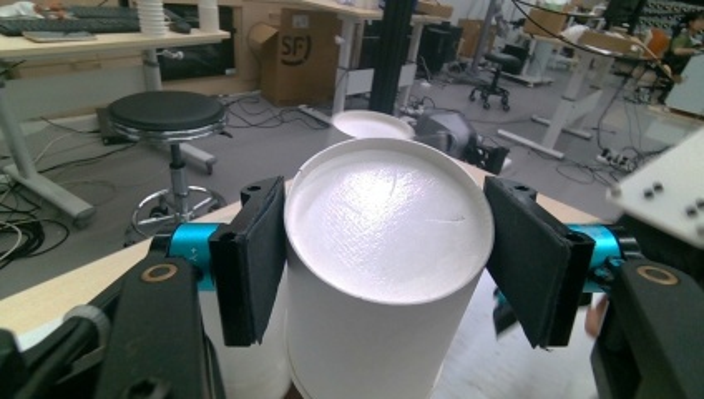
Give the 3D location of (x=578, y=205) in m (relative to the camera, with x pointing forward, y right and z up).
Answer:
(1.997, 1.262, -0.033)

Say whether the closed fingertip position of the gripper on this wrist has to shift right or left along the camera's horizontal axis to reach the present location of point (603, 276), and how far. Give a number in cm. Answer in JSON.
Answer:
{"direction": "right", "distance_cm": 4.3}

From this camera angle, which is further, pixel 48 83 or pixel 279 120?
pixel 279 120

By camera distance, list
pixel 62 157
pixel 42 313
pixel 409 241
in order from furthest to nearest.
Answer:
pixel 62 157
pixel 42 313
pixel 409 241

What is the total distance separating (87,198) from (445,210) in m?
1.762

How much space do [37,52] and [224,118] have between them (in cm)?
51.2

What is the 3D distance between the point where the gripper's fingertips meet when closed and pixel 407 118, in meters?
2.548

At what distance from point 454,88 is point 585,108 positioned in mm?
1337

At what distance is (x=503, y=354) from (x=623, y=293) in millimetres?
319

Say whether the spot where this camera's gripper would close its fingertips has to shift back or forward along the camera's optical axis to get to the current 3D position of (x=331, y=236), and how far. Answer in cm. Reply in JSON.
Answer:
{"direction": "back", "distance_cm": 2.2}

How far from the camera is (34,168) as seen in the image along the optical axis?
1418 mm

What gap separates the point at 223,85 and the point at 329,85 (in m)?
0.785

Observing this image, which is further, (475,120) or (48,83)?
(475,120)

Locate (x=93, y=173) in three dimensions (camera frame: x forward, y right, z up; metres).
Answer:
(1.620, -1.171, 0.116)

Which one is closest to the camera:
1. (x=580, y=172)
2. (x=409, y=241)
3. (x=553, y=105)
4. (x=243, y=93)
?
(x=409, y=241)

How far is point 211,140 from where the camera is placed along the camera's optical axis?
2.040 meters

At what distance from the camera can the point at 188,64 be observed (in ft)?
8.061

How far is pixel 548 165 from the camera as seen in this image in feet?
7.854

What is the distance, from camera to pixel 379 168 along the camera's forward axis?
111mm

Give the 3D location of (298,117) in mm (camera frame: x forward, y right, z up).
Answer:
(2511, -377, 571)

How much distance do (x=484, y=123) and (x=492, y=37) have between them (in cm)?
162.3

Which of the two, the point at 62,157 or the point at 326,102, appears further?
the point at 326,102

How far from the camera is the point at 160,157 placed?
1.820 m

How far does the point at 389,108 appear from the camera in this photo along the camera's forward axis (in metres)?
1.481

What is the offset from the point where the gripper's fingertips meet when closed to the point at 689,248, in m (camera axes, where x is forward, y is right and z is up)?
(0.075, 0.168, -0.018)

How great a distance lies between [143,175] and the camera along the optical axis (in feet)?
5.465

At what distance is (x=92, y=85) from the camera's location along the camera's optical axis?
152.2cm
